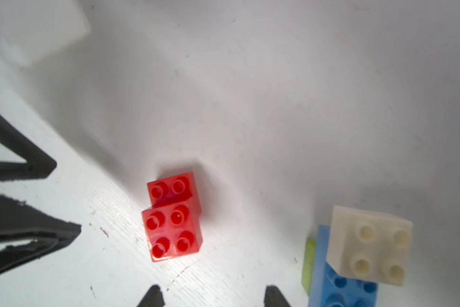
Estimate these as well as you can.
In the photo, the cream-white brick located at <368, 243> is found to the right of the gripper.
The along-axis distance from the fingertips to the cream-white brick located at <368, 243> works out to 1.1 in.
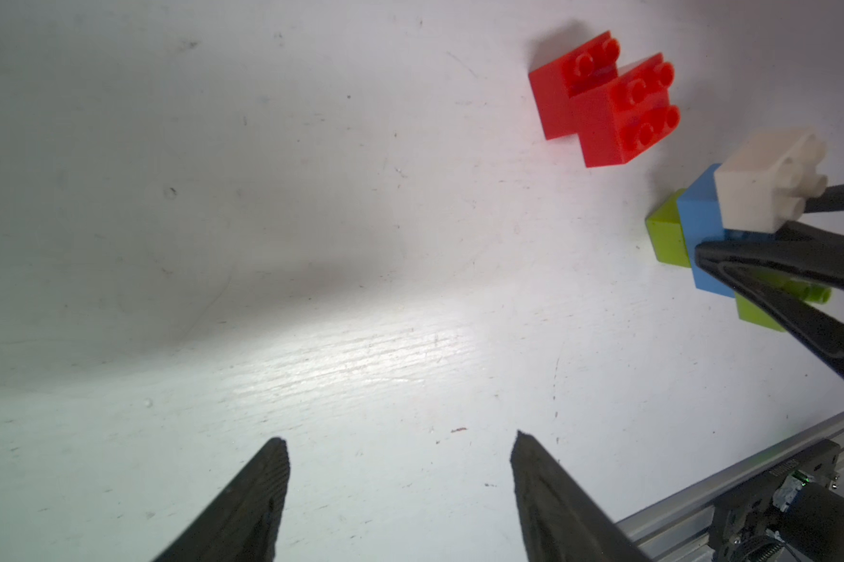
In the photo, the cream-white brick located at <768, 178> is found to the right of the gripper.
The along-axis distance from the fingertips to the blue brick located at <703, 226> works out to 3.8 in.
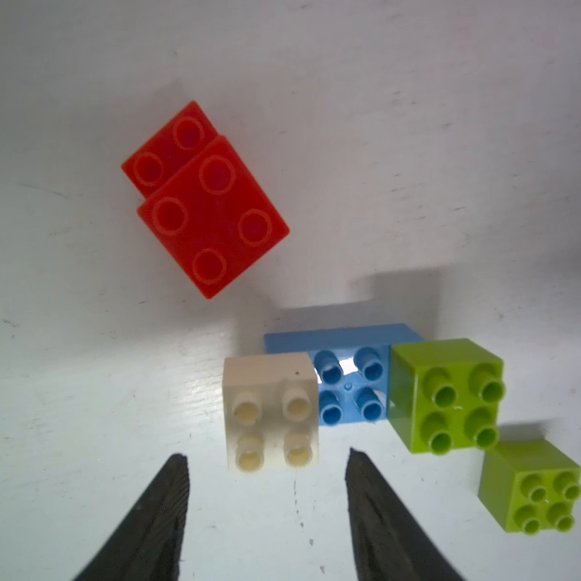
In the photo, the blue brick located at <348, 387> is found to the right of the gripper.
The along-axis distance from the fingertips to the cream brick located at <271, 410> works out to 0.6 in.
